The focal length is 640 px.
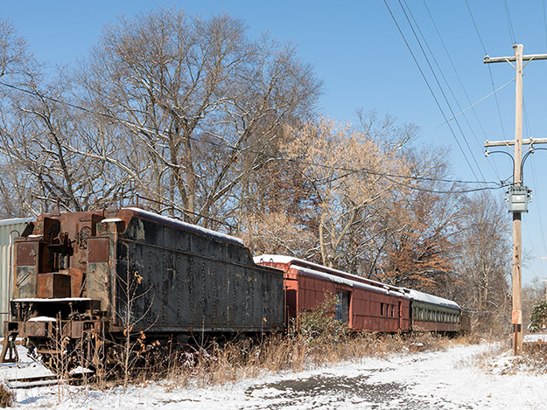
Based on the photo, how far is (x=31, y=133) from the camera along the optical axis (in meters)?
38.6

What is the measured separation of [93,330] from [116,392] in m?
1.27

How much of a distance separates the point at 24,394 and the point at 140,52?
1090 inches

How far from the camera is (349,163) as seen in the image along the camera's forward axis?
36.0 metres

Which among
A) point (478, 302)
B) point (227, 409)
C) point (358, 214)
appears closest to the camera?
point (227, 409)

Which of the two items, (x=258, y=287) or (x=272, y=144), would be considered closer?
(x=258, y=287)

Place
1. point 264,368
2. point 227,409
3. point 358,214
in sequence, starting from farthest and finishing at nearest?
point 358,214, point 264,368, point 227,409

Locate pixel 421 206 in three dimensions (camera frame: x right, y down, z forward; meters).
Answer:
(11.16, 0.13, 48.21)

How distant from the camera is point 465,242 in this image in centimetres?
6388

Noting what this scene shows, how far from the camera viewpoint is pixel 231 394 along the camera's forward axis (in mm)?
11877

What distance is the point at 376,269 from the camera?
47.4 metres

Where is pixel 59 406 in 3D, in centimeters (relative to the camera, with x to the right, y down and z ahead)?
(-323, 305, 969)

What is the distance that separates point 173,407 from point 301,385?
413cm

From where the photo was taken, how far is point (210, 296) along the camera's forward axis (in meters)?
15.7

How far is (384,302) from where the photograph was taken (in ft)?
97.1

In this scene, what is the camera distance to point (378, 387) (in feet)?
44.9

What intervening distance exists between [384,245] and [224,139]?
12.8m

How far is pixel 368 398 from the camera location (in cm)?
1193

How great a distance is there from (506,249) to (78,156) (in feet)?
148

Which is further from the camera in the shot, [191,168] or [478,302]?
[478,302]

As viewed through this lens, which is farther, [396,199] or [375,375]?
[396,199]

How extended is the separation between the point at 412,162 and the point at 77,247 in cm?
4241

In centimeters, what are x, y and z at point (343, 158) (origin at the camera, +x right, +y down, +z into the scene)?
(398, -264, 3621)
